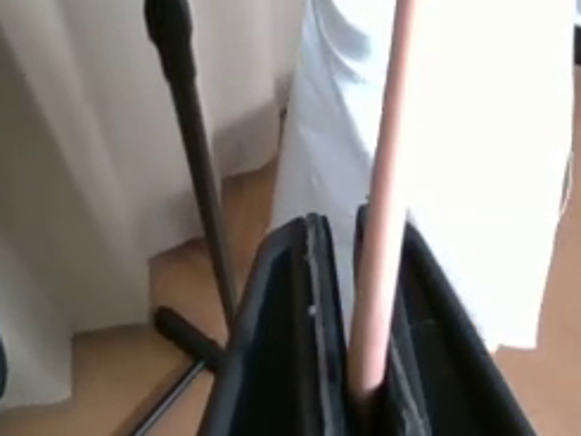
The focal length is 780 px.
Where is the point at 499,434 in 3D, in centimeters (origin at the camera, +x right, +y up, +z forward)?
(2.4, -2.5, 8.9)

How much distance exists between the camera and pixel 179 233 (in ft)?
4.490

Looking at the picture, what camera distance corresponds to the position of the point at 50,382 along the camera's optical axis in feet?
3.953

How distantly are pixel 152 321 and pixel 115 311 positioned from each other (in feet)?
0.257

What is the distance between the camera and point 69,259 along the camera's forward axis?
113.1 centimetres

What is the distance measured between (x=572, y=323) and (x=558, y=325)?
0.025 m

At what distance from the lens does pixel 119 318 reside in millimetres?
1314

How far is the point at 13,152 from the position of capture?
0.913 meters

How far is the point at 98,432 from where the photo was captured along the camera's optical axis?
1233mm

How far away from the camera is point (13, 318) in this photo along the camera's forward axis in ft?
3.491

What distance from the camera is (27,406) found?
1.238m

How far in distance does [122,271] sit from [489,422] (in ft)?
3.777

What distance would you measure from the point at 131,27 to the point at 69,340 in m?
0.595

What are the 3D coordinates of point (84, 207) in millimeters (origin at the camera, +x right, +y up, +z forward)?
(-279, 14, 1042)

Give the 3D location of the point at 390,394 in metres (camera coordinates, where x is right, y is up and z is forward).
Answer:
(0.012, -0.022, 0.094)

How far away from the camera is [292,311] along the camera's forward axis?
11.0 cm
